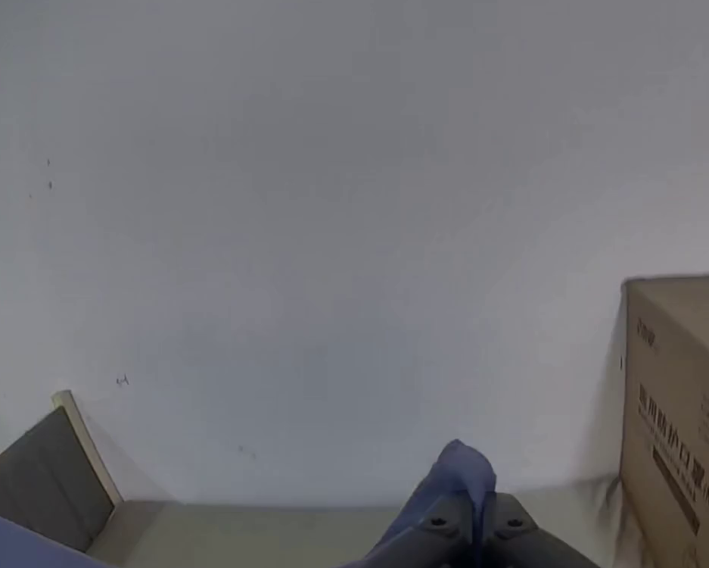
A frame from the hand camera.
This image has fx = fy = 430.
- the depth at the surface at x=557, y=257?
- 76.4 cm
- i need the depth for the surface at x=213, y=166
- 89.0 cm
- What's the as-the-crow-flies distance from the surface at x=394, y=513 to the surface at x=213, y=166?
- 88.8 cm
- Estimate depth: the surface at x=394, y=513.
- 94.7 cm
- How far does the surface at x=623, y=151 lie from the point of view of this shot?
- 68.0 cm
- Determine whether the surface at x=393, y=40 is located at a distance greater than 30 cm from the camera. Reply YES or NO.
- YES
